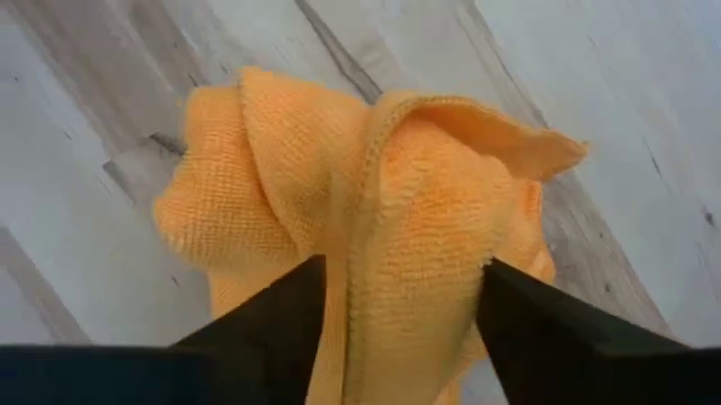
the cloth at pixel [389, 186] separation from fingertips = 1.1 inches.
